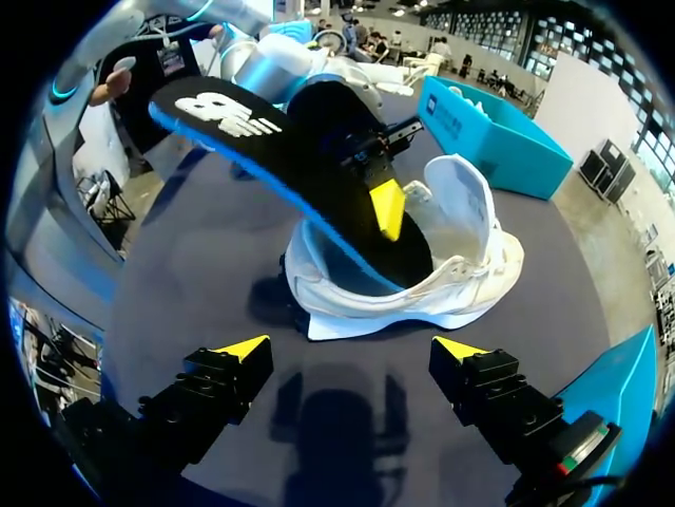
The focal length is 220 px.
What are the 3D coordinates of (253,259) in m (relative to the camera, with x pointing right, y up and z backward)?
(-0.126, 0.000, -0.264)

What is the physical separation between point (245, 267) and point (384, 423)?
0.24 meters

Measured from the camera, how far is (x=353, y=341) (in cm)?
21.9

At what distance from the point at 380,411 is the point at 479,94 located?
823mm

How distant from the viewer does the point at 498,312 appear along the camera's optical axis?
0.790ft

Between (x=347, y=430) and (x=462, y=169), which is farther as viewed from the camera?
(x=347, y=430)

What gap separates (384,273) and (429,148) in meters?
0.43

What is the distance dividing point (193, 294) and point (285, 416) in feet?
0.61

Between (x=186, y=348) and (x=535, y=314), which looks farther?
(x=535, y=314)

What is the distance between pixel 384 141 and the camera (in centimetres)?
18.2

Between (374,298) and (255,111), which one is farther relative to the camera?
(374,298)

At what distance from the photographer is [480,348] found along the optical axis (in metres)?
0.22

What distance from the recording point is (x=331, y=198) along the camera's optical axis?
0.12 meters

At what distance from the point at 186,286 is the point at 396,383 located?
283 millimetres

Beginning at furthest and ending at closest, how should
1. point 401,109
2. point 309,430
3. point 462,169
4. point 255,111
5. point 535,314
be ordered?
point 401,109
point 535,314
point 309,430
point 462,169
point 255,111

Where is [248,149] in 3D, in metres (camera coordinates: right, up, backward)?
(-0.045, 0.048, -0.081)

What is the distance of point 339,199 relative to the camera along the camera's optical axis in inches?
4.80

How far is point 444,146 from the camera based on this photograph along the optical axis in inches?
16.86

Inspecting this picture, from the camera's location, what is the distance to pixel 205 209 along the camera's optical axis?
308mm

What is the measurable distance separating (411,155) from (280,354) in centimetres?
42.2

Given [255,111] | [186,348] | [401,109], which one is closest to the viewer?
[255,111]

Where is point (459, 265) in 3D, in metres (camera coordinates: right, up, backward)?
(0.077, -0.004, -0.147)

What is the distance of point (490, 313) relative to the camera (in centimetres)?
24.0
